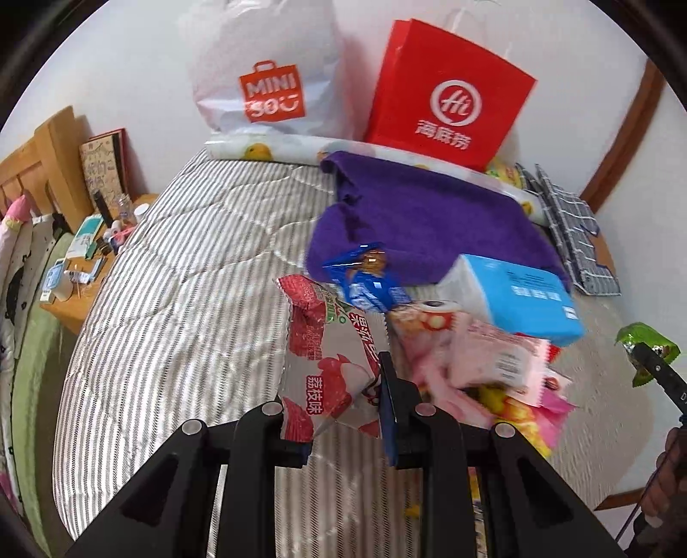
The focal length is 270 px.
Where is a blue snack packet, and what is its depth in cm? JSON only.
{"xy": [365, 279], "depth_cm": 20.6}
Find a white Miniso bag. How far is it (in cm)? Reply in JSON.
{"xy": [266, 73], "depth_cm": 25.5}
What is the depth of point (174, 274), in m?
0.21
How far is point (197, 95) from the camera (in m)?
0.27
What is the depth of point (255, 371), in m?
0.17
